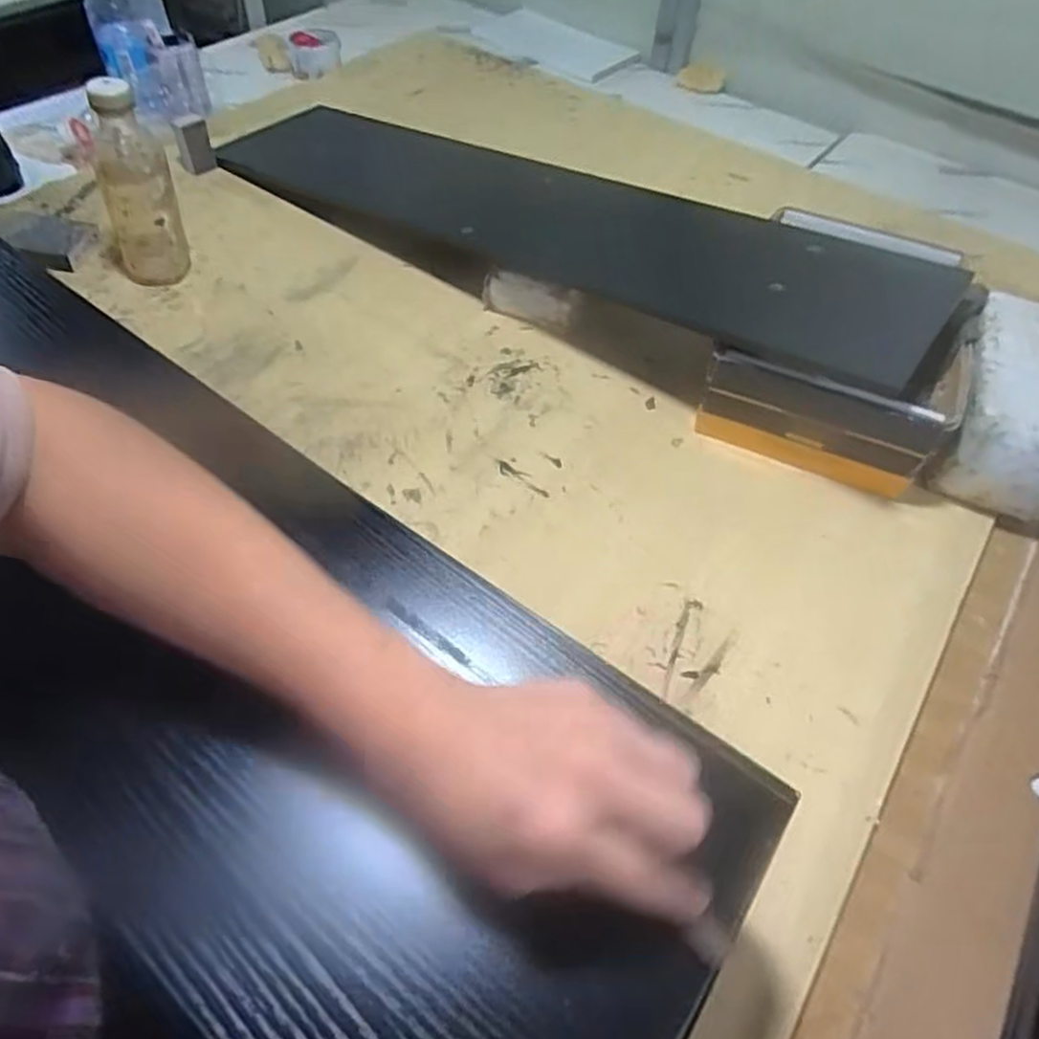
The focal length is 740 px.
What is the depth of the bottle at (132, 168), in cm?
79.5
